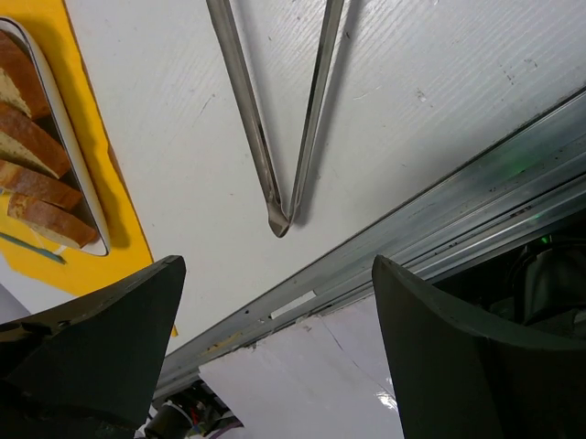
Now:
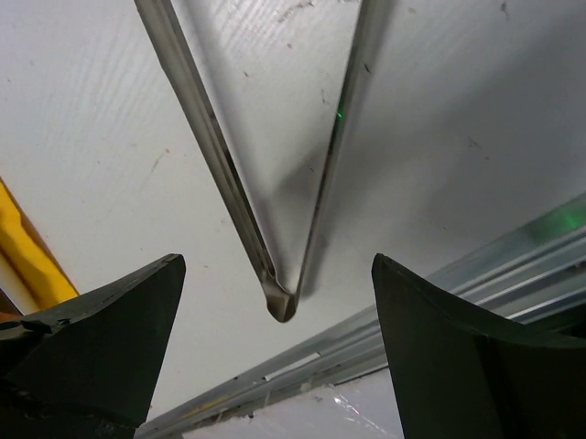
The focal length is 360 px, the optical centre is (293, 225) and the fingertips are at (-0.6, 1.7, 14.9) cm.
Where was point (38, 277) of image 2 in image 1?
[111, 199]
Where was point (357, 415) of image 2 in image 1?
[338, 347]
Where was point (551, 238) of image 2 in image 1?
[496, 185]
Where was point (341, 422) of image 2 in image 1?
[325, 355]
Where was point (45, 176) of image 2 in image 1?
[129, 114]
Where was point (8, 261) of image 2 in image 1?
[92, 181]
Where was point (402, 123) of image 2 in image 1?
[371, 79]
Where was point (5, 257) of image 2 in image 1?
[92, 178]
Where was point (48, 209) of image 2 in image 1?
[127, 141]
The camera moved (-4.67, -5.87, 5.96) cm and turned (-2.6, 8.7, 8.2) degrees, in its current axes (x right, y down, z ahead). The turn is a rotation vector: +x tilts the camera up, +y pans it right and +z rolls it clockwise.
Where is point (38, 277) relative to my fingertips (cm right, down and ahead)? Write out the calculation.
Same point in image 1: (111, 199)
Lens distortion: small
Without the rotation = (111, 199) rotated by (2.6, -8.7, -8.2) degrees = (32, 212)
Parallax in y = 212 − 277 = -65 px
Pixels from centre = 212 − 225 = -13 px
Depth = (focal length × move down − pixels from centre × move ahead) ÷ parallax = (360 × (-5.87) − (-13) × 5.96) ÷ (-65) = (-2113.2 − (-77.48)) ÷ (-65) = -2035.72 ÷ (-65) = 31.3 cm
Right of the camera ≈ -22.5 cm
Down from the camera ≈ 4.6 cm
Offset = (right, down, depth) − fingertips = (-22.5, 4.6, 31.3) − (-0.6, 1.7, 14.9) = (-21.9, 2.9, 16.4) cm
Between the fingers? no
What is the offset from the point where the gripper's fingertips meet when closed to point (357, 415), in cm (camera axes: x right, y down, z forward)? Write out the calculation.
Same point in image 1: (338, 347)
Lens distortion: small
Without the rotation = (338, 347) rotated by (2.6, -8.7, -8.2) degrees = (298, 324)
Parallax in y = 324 − 415 = -91 px
Pixels from centre = 324 − 225 = 99 px
Depth = (focal length × move down − pixels from centre × move ahead) ÷ parallax = (360 × (-5.87) − 99 × 5.96) ÷ (-91) = (-2113.2 − 590.04) ÷ (-91) = -2703.24 ÷ (-91) = 29.7 cm
Right of the camera ≈ 5.4 cm
Down from the camera ≈ 15.9 cm
Offset = (right, down, depth) − fingertips = (5.4, 15.9, 29.7) − (-0.6, 1.7, 14.9) = (6.0, 14.2, 14.8) cm
Between the fingers? no
